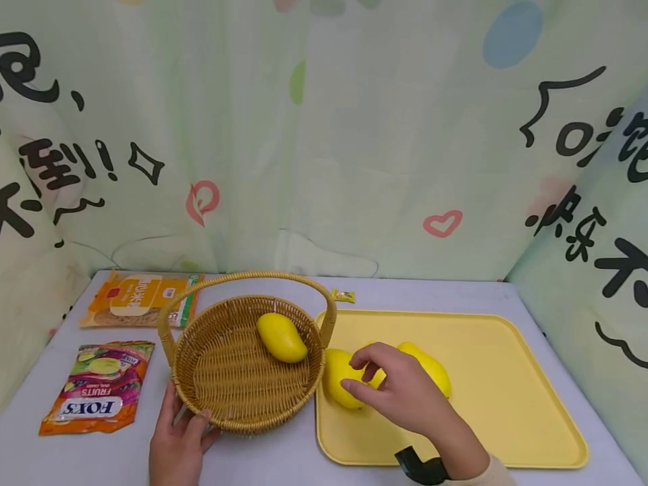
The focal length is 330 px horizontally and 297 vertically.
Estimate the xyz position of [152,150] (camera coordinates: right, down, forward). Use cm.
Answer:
(-27.3, -16.4, 50.7)

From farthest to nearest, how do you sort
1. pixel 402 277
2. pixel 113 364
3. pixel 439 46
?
pixel 402 277
pixel 113 364
pixel 439 46

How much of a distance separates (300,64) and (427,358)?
0.574 metres

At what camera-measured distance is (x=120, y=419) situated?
1.648ft

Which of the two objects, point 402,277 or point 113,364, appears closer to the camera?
point 113,364

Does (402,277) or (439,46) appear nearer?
(439,46)

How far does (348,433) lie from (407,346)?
0.200 m

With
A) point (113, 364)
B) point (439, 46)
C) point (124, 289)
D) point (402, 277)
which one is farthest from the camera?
point (402, 277)

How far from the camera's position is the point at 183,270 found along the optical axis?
0.754m

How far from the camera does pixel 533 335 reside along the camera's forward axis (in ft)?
2.408

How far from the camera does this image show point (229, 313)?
0.641 metres

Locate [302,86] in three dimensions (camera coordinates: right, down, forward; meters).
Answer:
(-0.034, -0.273, 0.515)

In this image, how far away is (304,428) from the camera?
0.529 meters

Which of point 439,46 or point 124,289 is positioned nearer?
point 439,46

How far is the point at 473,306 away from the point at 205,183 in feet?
2.191

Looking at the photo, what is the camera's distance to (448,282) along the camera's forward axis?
2.784 feet

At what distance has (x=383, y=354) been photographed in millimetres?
431

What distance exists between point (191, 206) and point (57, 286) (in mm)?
309

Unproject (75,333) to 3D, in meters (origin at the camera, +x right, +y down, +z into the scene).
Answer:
(-0.486, 0.197, 0.614)

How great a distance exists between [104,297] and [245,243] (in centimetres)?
31.4

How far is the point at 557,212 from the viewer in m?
0.725

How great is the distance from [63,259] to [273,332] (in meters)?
0.434

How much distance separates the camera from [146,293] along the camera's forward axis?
0.658 metres
